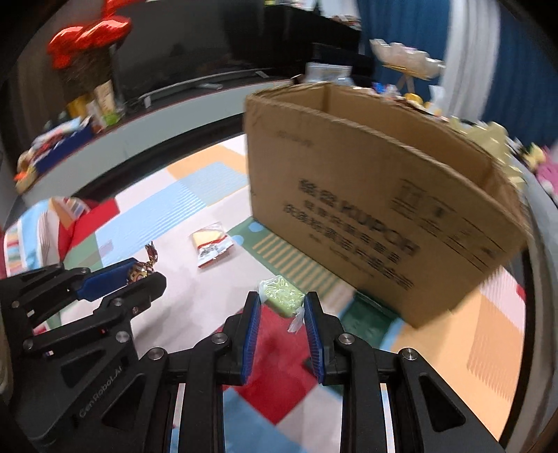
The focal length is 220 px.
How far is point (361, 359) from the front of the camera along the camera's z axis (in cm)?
6.5

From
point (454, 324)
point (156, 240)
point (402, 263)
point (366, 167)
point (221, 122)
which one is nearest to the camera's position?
point (366, 167)

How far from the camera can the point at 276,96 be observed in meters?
0.172

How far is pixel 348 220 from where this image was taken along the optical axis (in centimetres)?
15.6

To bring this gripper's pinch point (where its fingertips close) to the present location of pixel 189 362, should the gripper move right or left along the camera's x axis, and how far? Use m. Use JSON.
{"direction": "left", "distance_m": 0.034}

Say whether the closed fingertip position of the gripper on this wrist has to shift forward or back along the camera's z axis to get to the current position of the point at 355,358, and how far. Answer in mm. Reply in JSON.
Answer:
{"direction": "back", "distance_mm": 63}

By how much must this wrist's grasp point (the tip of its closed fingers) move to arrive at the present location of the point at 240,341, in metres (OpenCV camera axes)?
(-0.018, 0.004, -0.051)

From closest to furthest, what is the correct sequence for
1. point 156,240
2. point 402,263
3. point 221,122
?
point 402,263 < point 156,240 < point 221,122

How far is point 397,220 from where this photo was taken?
0.409 ft

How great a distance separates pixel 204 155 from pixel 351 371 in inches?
16.63

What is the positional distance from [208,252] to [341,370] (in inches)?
7.40

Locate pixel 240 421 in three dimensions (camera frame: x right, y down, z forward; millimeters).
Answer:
(-33, 143, 122)

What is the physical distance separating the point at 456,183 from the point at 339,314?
15.0 centimetres

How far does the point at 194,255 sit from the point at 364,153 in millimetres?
198

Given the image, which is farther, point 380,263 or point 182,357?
point 380,263

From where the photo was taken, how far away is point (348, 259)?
18.4cm

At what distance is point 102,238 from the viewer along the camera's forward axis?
0.774 feet

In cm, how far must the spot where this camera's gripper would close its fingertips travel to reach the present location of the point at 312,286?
8.4

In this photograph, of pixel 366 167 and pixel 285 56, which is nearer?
pixel 366 167

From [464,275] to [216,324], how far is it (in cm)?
20.3

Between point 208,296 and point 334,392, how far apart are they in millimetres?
146

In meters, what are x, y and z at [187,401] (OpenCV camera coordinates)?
(-0.028, 0.047, 0.045)

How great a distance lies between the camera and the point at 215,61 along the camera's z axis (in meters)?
1.075

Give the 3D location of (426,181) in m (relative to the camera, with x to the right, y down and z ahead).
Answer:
(0.079, -0.032, 0.096)

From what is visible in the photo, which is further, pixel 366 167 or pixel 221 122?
pixel 221 122

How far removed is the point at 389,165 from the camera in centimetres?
10.7

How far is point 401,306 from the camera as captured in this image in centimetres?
16.9
